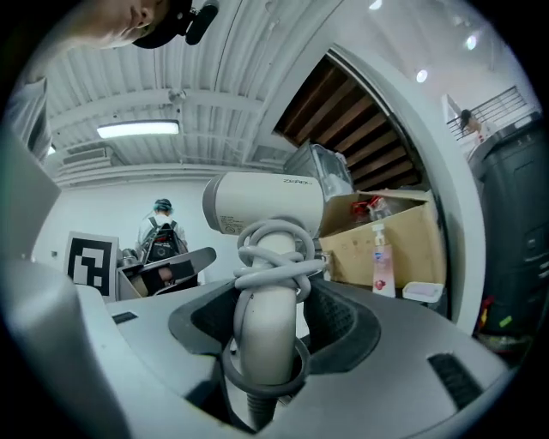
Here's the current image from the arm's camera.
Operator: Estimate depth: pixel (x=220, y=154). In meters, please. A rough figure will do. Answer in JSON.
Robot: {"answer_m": 2.30}
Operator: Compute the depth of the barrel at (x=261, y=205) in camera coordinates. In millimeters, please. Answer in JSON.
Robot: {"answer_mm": 112}
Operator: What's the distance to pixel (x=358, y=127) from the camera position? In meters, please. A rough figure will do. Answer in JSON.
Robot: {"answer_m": 1.35}
